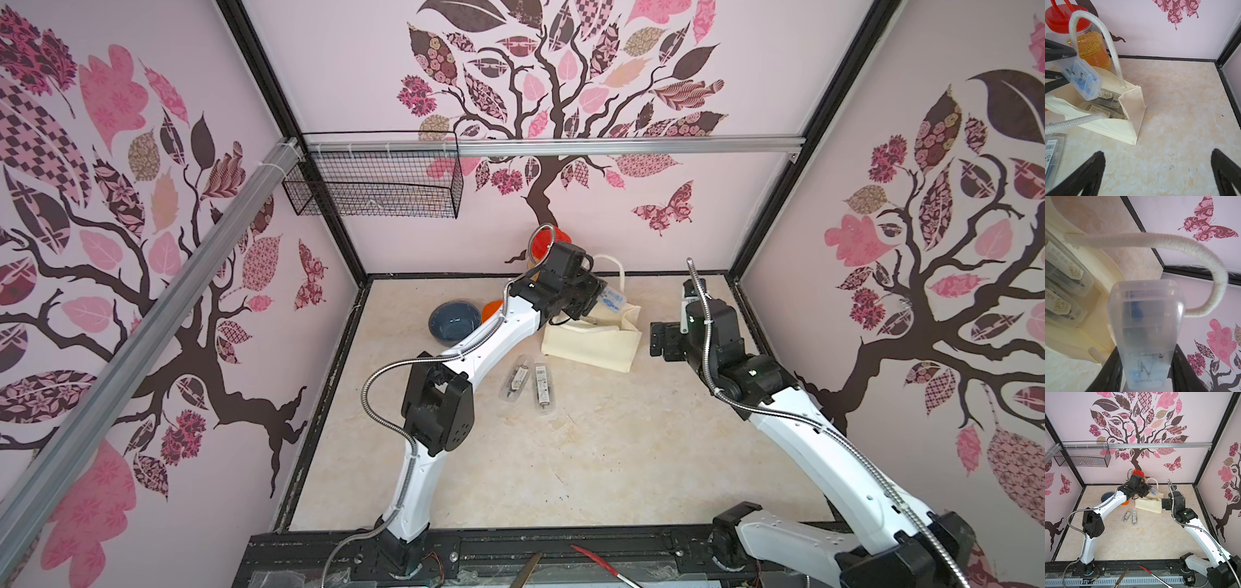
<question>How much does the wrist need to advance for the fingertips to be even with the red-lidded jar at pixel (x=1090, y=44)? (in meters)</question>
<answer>Close to 0.309 meters.</answer>
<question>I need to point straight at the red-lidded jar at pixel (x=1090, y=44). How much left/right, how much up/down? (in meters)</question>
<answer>Approximately 0.216 meters to the left and 0.066 meters up.</answer>
